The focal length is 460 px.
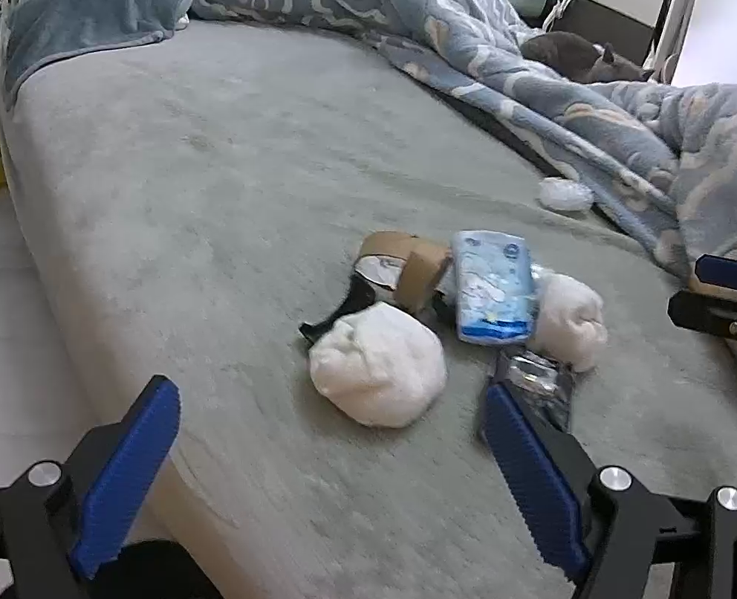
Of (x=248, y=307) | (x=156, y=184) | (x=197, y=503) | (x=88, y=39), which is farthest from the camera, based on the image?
(x=88, y=39)

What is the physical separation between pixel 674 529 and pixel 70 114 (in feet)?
2.156

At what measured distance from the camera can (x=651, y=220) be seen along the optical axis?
43.5cm

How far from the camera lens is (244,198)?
38.0cm

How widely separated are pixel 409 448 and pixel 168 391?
163 mm

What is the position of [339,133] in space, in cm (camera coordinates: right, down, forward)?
(-3.2, -18.9, 49.7)

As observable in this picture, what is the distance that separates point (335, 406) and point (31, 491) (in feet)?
0.656

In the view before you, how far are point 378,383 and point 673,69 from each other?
8.348 ft

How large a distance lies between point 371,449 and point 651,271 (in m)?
0.352

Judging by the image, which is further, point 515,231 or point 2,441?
point 2,441

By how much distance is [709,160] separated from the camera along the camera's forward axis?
1.177 ft

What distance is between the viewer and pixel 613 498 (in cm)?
7.2

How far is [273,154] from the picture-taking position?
0.439 meters

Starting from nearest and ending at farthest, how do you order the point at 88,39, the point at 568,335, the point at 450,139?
1. the point at 568,335
2. the point at 450,139
3. the point at 88,39

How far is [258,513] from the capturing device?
217mm

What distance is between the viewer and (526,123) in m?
0.536

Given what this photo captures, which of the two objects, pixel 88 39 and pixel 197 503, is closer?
pixel 197 503

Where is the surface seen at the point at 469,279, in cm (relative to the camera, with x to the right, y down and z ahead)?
(6.7, -1.3, 29.7)

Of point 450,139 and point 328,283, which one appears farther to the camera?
point 450,139

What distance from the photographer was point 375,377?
22.8 centimetres

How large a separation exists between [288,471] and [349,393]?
0.176ft

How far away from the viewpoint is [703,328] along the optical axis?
0.586 ft

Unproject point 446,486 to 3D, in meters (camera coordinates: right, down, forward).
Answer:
(0.043, 0.100, 0.228)
